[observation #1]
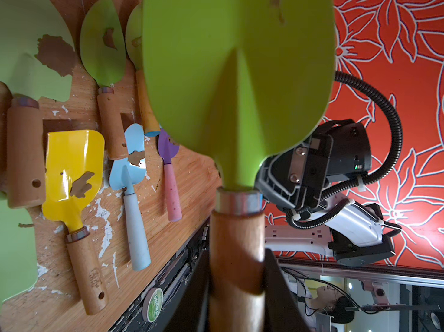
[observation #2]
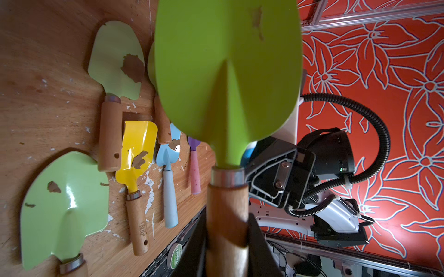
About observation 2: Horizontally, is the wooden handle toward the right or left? Left.
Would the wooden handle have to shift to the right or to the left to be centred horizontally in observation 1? Right.
